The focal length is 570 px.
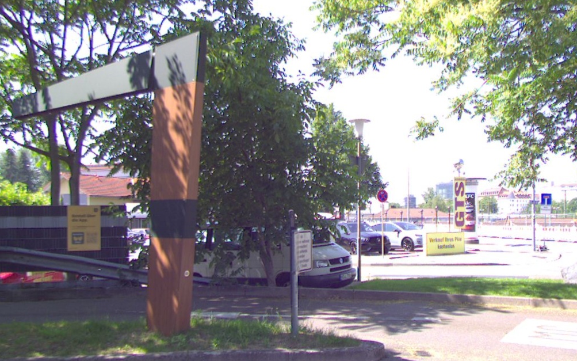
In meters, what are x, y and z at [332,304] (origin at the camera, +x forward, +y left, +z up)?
(9.28, -0.74, -1.96)

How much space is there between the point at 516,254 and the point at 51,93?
947 inches

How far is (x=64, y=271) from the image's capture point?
34.9 feet

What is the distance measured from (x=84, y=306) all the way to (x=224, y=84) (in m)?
4.09

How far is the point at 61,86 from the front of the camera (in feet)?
25.8

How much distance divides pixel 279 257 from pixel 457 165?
18.7m

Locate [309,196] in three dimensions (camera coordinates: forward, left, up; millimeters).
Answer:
(12102, -455, -319)

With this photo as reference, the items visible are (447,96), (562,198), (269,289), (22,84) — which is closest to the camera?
(269,289)

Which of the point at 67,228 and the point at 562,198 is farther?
the point at 562,198

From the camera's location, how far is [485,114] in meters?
14.6

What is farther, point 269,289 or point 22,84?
point 22,84

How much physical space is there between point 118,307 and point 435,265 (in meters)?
16.6

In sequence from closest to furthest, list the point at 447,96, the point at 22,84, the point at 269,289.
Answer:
the point at 269,289
the point at 22,84
the point at 447,96

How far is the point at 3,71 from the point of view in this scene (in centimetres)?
1448

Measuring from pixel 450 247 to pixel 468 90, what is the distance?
48.1ft

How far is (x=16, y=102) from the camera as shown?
8.73 metres

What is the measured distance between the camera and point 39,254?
10520 millimetres

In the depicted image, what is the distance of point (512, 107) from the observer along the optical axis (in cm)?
1244

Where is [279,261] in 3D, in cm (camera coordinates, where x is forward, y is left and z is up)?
(1261, 18, -173)

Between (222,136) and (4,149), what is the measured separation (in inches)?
166

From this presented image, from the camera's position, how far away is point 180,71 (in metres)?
6.26

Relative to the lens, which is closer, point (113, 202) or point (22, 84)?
point (113, 202)

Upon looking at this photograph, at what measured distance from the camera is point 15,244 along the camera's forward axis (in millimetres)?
10818
